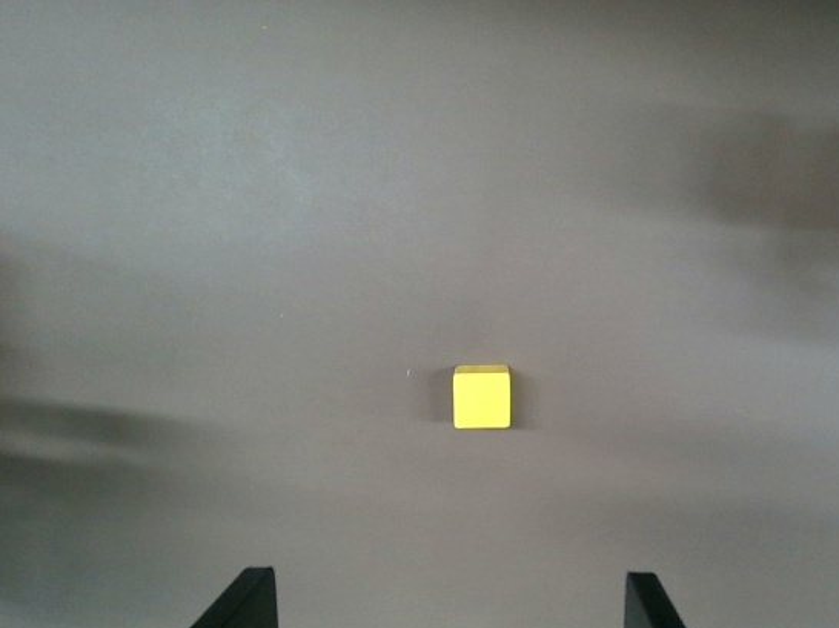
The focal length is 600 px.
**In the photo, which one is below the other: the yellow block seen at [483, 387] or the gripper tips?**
The gripper tips.

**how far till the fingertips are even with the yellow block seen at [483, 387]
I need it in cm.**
About 36.0 cm.

